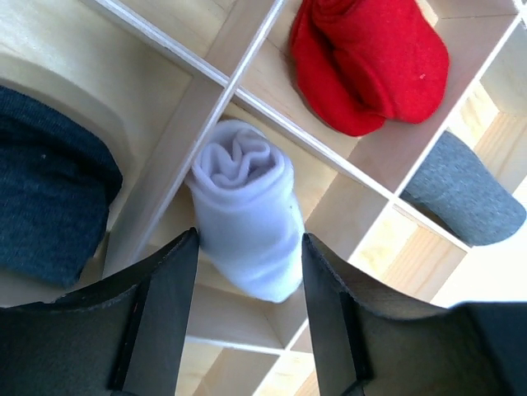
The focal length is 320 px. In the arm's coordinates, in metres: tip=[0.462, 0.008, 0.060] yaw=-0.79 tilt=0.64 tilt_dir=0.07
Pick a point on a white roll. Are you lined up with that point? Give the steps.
White roll: at (247, 219)
Spot straight below the gripper: (249, 238)
Offset right in the picture ≈ -0.004 m
Offset up in the picture ≈ 0.016 m
Picture right, in the arm's axes = (cos(yaw), sin(yaw)) = (cos(-0.79), sin(-0.79)) = (0.704, -0.710)
Picture up, in the arm's axes = (-sin(yaw), cos(yaw)) = (0.710, 0.704)
Move = offset right × picture right + offset up × picture up = -0.004 × (0.704, -0.710) + 0.016 × (0.710, 0.704) = (0.009, 0.014) m
Target = tip + move = (0.462, 0.008) + (0.009, 0.014) = (0.471, 0.022) m
Length of the move = √(0.009² + 0.014²) = 0.017 m
Lined up (within 0.02 m)? 0.017 < 0.02, so yes
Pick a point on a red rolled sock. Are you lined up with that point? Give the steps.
Red rolled sock: at (370, 66)
Spot straight below the gripper: (249, 238)
Offset right in the picture ≈ 0.058 m
Offset up in the picture ≈ 0.074 m
Picture right, in the arm's axes = (cos(yaw), sin(yaw)) = (cos(-0.79), sin(-0.79)) = (0.704, -0.710)
Picture up, in the arm's axes = (-sin(yaw), cos(yaw)) = (0.710, 0.704)
Move = offset right × picture right + offset up × picture up = 0.058 × (0.704, -0.710) + 0.074 × (0.710, 0.704) = (0.093, 0.011) m
Target = tip + move = (0.462, 0.008) + (0.093, 0.011) = (0.555, 0.019) m
Length of the move = √(0.093² + 0.011²) = 0.094 m
Lined up (within 0.02 m)? 0.094 ≥ 0.02, so no
